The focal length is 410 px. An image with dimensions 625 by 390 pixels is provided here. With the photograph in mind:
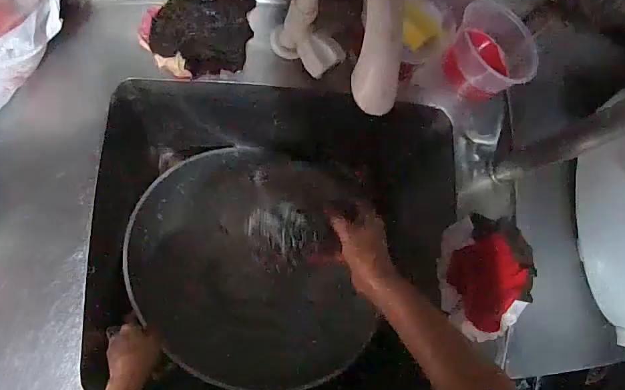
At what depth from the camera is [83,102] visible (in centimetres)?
45.1

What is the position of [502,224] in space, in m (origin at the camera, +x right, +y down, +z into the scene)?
(0.269, 0.035, 0.526)

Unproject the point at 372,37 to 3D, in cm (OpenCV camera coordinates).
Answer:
(4.1, -9.6, 23.9)

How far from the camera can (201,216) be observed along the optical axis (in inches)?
28.65

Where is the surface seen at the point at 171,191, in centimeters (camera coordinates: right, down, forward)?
(-25.1, -0.8, 70.3)

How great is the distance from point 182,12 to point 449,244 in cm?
45.3

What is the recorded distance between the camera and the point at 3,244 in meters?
0.406

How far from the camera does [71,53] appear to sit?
0.454m

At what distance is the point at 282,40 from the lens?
1.598 feet

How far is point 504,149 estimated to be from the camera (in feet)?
1.796

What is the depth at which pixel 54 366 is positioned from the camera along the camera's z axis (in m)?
0.389

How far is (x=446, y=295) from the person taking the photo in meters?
0.494

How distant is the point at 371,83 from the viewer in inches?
9.87
